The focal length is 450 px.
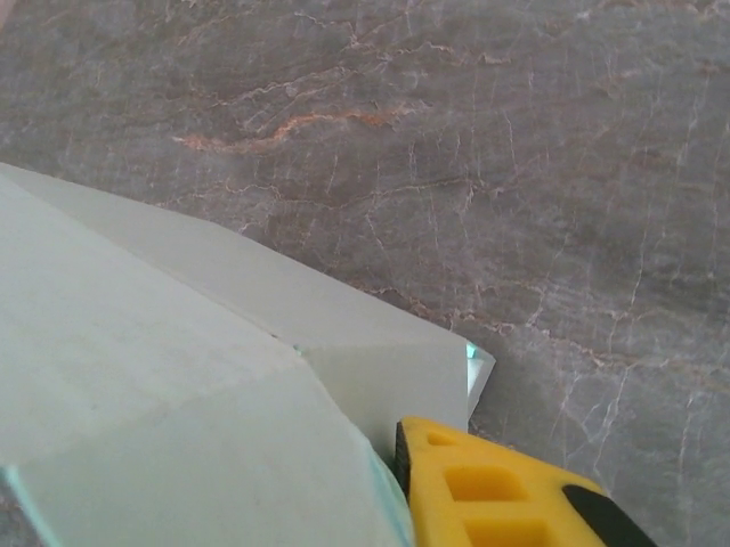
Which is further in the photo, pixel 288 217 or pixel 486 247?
pixel 288 217

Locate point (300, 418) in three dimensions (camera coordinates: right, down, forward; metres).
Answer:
(-0.010, 0.021, 0.063)

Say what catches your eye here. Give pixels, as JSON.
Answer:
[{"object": "paper box", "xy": [376, 365]}]

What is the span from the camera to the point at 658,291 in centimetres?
17.0

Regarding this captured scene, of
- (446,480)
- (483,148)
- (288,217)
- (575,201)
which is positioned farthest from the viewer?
(288,217)

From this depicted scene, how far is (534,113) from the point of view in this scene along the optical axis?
8.10 inches

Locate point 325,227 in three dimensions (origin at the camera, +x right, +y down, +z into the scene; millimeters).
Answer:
(-24, -23, 244)

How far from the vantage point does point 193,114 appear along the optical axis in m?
0.31

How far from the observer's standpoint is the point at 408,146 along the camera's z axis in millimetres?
231

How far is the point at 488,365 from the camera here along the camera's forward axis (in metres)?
0.19

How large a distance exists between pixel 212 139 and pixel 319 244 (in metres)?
0.12

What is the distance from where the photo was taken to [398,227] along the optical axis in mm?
225

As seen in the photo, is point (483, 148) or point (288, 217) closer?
point (483, 148)

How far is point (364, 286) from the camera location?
0.741 feet

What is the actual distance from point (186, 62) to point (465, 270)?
0.27 m

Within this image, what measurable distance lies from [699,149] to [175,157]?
302mm

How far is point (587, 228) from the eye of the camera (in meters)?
0.19

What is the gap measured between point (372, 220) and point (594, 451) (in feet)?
0.47
